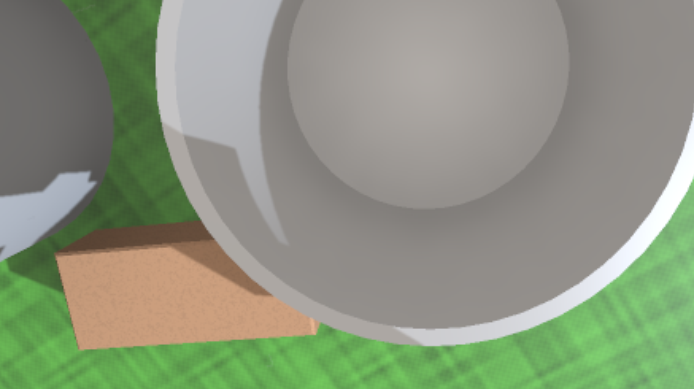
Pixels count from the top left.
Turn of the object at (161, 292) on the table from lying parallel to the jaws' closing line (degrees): 7
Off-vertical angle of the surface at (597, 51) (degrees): 6
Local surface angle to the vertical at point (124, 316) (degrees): 90
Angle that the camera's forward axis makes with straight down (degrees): 15
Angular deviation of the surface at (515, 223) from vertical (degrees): 5
